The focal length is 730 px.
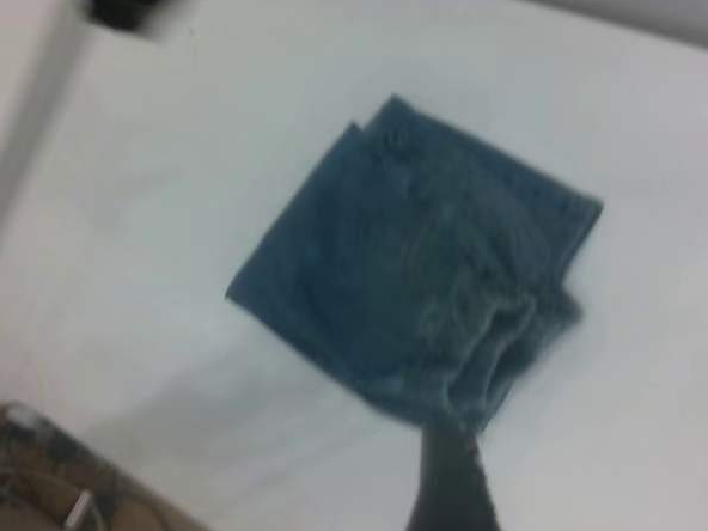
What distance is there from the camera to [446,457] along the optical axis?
10.8 centimetres

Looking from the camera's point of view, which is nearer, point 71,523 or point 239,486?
point 239,486

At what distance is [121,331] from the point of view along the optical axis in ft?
2.274

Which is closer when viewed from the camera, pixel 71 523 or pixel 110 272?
pixel 110 272

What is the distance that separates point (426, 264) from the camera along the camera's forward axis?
1.999ft

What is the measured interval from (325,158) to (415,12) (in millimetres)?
194

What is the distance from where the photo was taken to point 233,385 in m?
0.643

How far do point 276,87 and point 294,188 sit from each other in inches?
4.87

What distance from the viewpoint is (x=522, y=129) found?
2.200 ft

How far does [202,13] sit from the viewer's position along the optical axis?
824 mm

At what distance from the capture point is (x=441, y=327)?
0.564 meters

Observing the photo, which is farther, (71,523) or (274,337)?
(71,523)

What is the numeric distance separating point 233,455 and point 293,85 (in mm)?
376

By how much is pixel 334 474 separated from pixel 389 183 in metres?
0.256

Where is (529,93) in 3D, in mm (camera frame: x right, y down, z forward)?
(162, -159, 684)

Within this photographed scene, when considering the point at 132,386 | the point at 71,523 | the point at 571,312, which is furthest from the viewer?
the point at 71,523

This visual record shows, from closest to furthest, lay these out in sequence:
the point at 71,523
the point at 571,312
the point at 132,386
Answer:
the point at 571,312 → the point at 132,386 → the point at 71,523

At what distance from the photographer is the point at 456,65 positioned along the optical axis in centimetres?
71.6

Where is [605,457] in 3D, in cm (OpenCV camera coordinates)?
(18.6, 14.3, 54.7)

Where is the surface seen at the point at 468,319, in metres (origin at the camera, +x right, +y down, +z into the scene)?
(0.086, 0.041, 0.552)

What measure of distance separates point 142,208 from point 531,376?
1.369 ft

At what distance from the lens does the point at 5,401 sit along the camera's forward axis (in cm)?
69.6

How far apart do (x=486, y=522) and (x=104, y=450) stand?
2.042 ft
